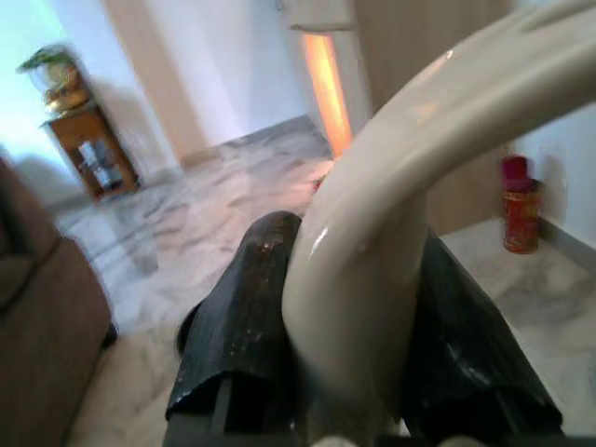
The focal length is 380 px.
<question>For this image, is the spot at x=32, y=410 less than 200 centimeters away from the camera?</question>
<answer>Yes</answer>
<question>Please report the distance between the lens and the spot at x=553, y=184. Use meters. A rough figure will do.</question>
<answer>About 1.06 meters.</answer>
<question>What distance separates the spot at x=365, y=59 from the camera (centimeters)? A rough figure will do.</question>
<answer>100 centimeters or so.</answer>
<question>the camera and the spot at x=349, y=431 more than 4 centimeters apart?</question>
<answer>Yes</answer>
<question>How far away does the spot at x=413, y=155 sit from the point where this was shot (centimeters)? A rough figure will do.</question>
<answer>That's 6 centimeters.</answer>
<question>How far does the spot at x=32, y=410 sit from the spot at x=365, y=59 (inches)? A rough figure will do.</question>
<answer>I get 47 inches.</answer>
